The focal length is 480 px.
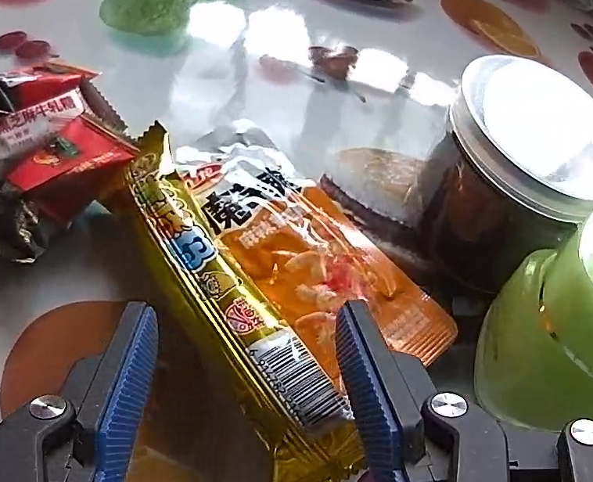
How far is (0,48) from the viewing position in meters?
0.209

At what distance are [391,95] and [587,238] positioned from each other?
14.1 cm

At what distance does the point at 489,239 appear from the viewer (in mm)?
158

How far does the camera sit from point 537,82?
0.502 feet

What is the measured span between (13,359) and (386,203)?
0.484ft

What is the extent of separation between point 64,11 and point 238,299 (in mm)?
216

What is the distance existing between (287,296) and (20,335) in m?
0.088

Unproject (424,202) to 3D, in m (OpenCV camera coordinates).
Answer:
(0.050, -0.014, 0.182)

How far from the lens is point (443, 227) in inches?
6.83

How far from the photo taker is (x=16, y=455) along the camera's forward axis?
0.206ft

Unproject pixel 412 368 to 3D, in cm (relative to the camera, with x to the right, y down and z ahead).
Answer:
(2.4, 2.7, 9.6)

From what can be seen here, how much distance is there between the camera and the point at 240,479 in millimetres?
126

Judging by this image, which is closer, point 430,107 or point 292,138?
point 292,138

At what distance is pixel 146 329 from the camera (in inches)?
4.30

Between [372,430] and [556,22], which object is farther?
[556,22]

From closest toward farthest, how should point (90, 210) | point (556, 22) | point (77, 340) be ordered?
1. point (77, 340)
2. point (90, 210)
3. point (556, 22)

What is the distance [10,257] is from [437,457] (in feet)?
0.443

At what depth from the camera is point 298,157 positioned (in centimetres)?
19.6

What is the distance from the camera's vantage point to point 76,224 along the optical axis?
16.0 centimetres

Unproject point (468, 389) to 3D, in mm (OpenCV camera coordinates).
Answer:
(59, 51, 151)

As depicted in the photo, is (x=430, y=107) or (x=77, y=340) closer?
(x=77, y=340)

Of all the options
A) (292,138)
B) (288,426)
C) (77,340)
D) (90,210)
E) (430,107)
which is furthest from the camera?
(430,107)

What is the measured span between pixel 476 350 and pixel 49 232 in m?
0.151
